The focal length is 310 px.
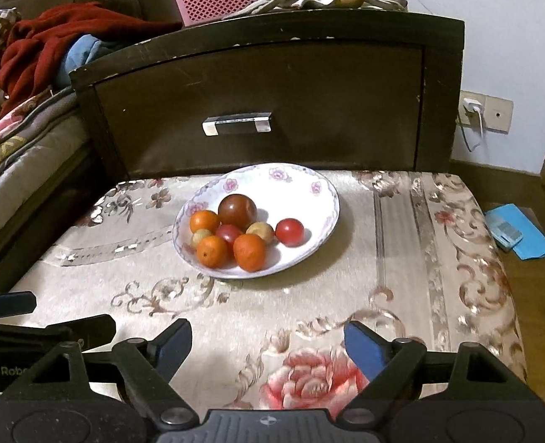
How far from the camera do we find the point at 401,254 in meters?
0.286

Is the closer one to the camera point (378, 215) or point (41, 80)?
point (378, 215)

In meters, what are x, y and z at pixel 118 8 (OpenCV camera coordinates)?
(-0.328, -0.474, 0.492)

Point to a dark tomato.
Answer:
(237, 209)

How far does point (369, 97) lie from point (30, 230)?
19.55 inches

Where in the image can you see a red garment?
(39, 47)

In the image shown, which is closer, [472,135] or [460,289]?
[460,289]

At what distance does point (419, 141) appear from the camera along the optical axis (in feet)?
1.123

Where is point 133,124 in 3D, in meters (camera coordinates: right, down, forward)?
(-0.210, -0.152, 0.423)

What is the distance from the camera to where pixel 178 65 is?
34.9 centimetres

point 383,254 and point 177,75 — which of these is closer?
point 383,254

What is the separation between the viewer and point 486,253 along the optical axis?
0.263m

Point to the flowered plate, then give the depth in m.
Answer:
(310, 189), 0.358 m

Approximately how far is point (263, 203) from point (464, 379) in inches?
12.86

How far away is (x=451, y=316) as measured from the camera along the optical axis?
0.223 meters

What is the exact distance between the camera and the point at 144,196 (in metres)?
0.447

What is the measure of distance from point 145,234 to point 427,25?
0.421m

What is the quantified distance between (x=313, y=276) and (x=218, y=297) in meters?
0.094

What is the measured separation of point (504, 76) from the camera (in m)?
0.537

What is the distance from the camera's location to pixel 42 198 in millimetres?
385
